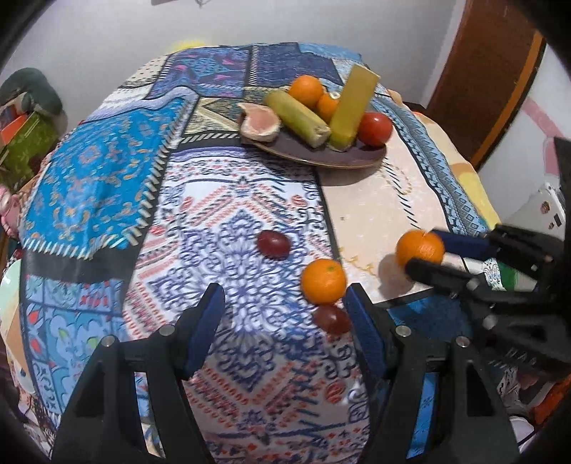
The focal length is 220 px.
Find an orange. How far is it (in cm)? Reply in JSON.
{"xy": [324, 281], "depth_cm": 14.3}
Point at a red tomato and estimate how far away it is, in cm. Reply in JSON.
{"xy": [375, 127], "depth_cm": 23.1}
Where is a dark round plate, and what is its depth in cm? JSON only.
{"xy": [288, 145], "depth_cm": 24.3}
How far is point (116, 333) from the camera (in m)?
0.12
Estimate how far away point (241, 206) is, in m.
0.20
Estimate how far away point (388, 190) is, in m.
0.23
